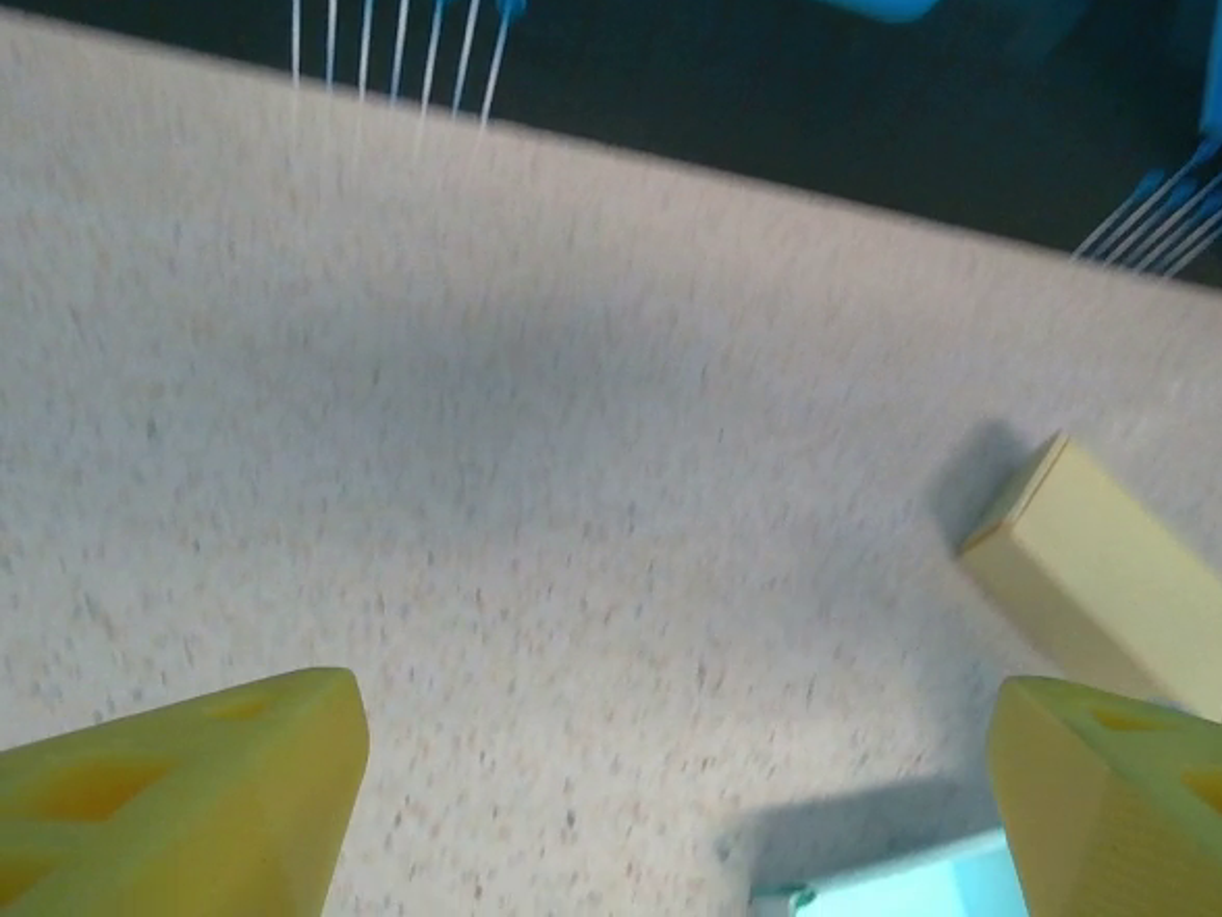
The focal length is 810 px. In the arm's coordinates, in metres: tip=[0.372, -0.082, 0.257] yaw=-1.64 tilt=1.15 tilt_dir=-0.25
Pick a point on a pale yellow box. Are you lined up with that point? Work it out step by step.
Pale yellow box: at (1092, 579)
Spot straight below the gripper: (409, 912)
Offset right in the picture ≈ 0.317 m
Offset up in the picture ≈ 0.164 m
Picture right, in the arm's axes = (cos(yaw), sin(yaw)) = (cos(-1.64), sin(-1.64)) = (-0.069, -0.998)
Picture up, in the arm's axes = (-sin(yaw), cos(yaw)) = (0.998, -0.069)
Move = offset right * picture right + offset up * picture up = 0.317 * (-0.069, -0.998) + 0.164 * (0.998, -0.069) = (0.142, -0.328) m
Target = tip + move = (0.372, -0.082) + (0.142, -0.328) = (0.514, -0.410) m
Distance to move = sqrt(0.142^2 + (-0.328)^2) = 0.357 m
Lined up (within 0.02 m)? 0.357 >= 0.02, so no
